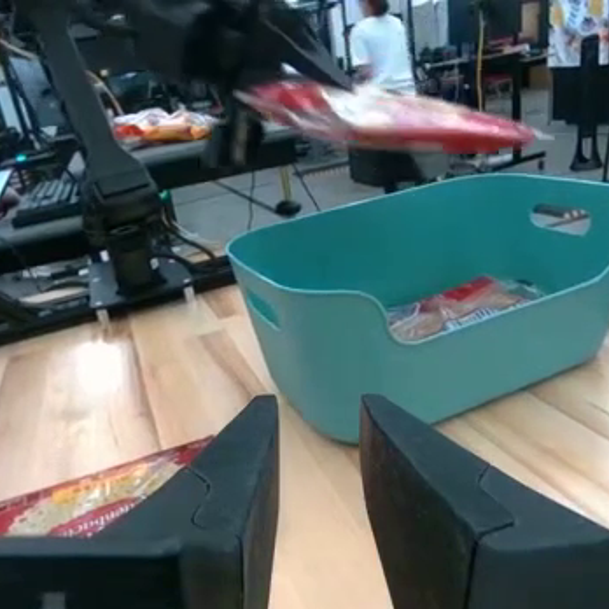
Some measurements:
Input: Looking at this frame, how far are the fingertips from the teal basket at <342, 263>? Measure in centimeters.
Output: 41.3 centimeters
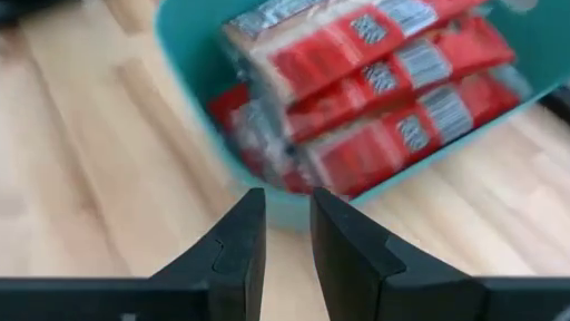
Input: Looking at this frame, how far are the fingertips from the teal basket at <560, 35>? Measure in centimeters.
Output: 27.2 centimeters
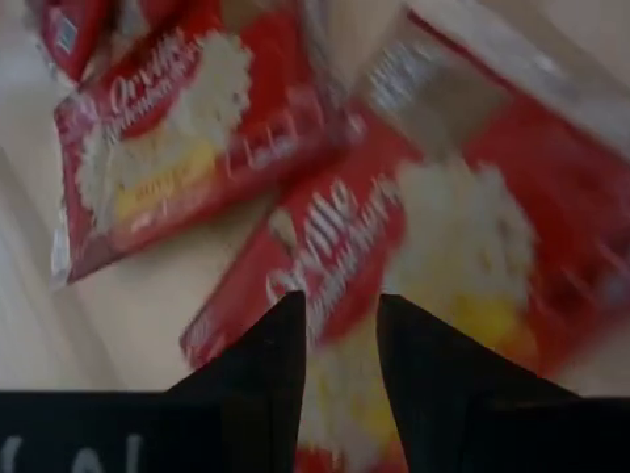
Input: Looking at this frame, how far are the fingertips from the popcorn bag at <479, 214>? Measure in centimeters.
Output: 4.9 centimeters
